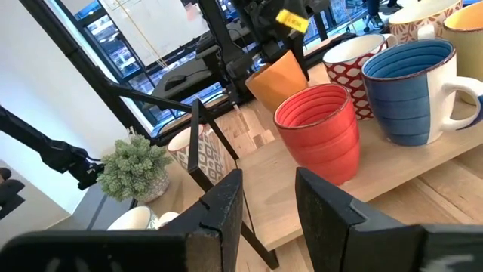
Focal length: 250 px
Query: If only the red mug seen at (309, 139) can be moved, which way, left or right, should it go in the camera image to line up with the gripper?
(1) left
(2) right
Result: 1
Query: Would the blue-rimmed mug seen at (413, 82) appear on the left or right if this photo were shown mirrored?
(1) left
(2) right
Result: 1
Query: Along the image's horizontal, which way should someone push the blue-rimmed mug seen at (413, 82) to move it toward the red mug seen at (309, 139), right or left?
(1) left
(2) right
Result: 1
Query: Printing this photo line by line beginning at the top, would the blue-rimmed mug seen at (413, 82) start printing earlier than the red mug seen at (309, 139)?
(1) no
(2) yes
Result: 2
